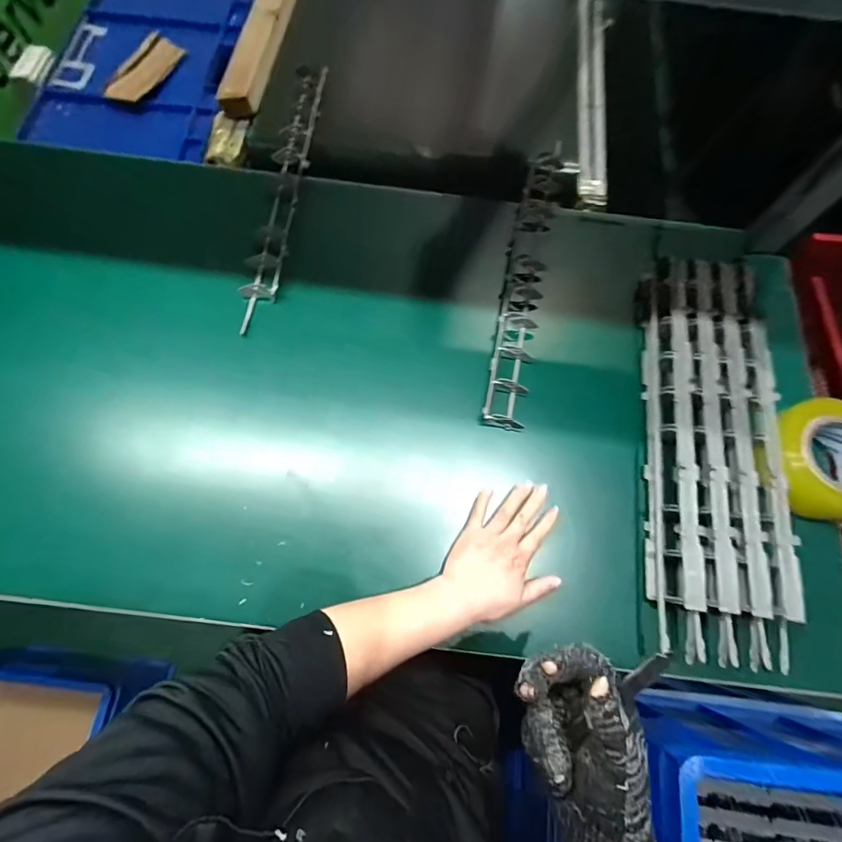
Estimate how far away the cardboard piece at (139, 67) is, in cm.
77.2
